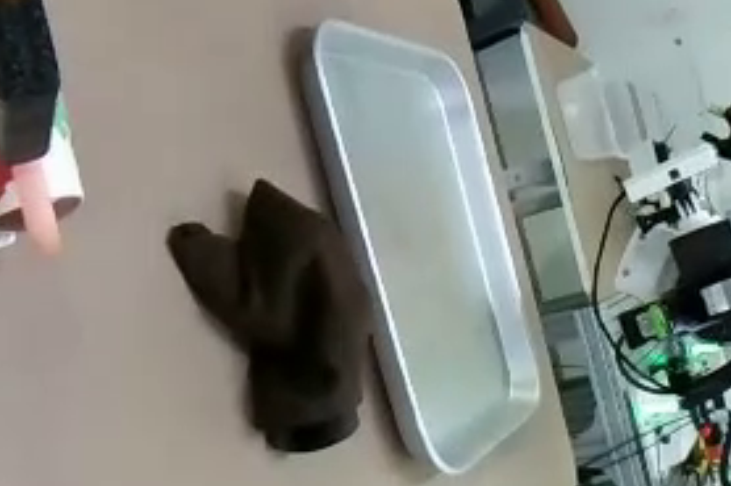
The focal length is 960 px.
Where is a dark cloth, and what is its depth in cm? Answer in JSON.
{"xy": [285, 290], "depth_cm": 53.9}
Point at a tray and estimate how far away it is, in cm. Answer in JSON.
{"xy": [398, 130], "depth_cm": 81.8}
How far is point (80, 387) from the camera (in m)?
0.42
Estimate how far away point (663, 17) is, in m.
3.63
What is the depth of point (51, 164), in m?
0.35
